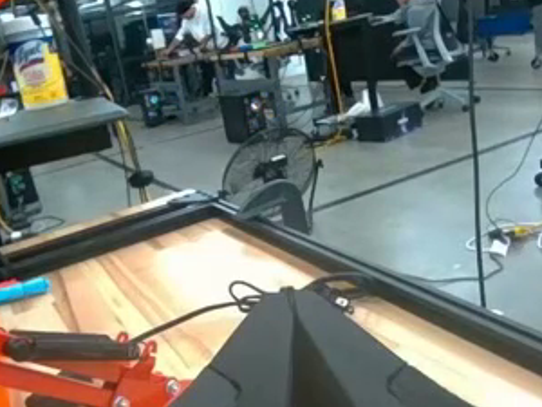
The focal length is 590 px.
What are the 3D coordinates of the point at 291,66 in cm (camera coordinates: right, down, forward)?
(18.9, -131.6, 566.9)

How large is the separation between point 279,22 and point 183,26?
38.17 inches

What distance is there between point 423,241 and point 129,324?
2.35m

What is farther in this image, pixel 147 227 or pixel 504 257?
pixel 504 257

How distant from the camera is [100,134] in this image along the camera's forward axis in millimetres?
1024

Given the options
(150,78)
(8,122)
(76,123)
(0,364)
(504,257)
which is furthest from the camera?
(150,78)

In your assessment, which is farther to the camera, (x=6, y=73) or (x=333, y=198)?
(x=333, y=198)

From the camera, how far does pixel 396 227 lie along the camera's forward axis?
2972 millimetres

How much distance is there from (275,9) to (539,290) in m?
3.83

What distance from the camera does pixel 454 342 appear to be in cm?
44.3

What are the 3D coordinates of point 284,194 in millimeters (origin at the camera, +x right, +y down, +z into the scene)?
(16, -12, 776)

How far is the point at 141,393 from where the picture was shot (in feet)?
1.01

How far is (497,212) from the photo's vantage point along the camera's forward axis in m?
2.81

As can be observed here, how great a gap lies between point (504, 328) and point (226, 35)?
5.45m

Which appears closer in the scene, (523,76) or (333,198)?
(333,198)

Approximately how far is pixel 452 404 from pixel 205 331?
18.46 inches

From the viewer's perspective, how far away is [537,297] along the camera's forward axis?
6.770 ft

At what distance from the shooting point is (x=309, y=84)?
5600 mm

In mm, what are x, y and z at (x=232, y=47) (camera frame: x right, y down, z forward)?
(-371, -1448, 5478)

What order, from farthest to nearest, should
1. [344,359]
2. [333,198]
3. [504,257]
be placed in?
[333,198] > [504,257] > [344,359]

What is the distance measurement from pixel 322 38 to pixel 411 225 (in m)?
2.45

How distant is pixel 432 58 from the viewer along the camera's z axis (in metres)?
5.22

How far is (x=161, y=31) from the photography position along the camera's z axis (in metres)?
5.80
